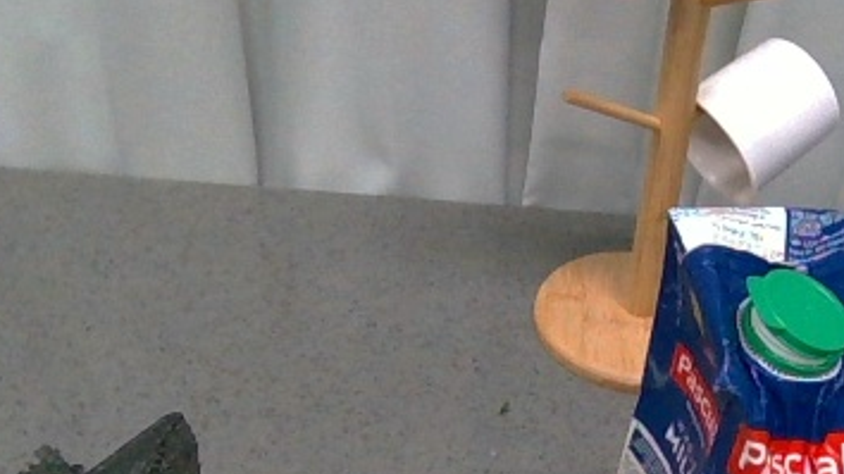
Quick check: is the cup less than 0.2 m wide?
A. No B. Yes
B. Yes

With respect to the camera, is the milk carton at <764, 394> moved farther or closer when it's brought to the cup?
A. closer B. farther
B. farther

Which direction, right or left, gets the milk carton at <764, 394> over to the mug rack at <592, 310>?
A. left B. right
A. left

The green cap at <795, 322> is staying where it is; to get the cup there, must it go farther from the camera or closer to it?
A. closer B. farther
A. closer

